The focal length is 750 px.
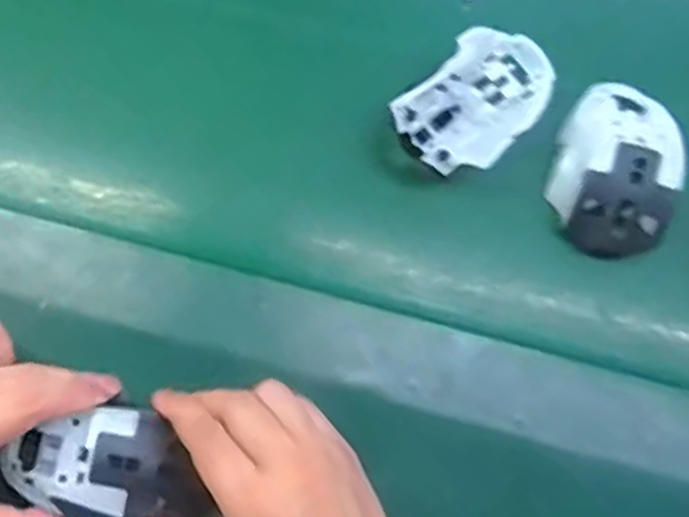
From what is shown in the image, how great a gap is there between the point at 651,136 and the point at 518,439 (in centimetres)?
20.0

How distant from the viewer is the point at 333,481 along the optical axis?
0.390m

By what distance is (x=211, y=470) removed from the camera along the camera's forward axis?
1.263 feet

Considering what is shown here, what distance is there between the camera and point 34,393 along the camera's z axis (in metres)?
0.370

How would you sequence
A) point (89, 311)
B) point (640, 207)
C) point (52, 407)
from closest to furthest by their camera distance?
point (52, 407)
point (89, 311)
point (640, 207)

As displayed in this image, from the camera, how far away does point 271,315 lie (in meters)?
0.461

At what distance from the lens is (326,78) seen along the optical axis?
84.1 centimetres

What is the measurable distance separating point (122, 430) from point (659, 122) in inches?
14.70

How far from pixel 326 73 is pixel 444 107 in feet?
1.202

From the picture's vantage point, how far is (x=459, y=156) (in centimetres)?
47.4

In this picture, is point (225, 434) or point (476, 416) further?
point (476, 416)

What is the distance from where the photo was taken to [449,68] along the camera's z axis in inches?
18.76

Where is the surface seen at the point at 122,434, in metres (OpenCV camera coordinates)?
(-0.119, 0.093, 0.398)

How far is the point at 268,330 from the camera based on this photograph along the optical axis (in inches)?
18.01

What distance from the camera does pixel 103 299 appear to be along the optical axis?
1.450ft

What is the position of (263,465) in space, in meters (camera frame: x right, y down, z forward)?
(-0.042, 0.100, 0.381)

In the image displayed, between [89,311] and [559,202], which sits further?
[559,202]

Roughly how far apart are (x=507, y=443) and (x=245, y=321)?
0.161 metres

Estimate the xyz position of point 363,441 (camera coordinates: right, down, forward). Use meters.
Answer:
(0.007, 0.101, 0.450)

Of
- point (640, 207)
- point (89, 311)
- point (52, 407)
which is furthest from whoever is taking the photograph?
point (640, 207)

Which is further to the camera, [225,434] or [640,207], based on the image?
[640,207]

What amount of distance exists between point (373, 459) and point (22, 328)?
215 millimetres

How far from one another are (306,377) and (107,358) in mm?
117
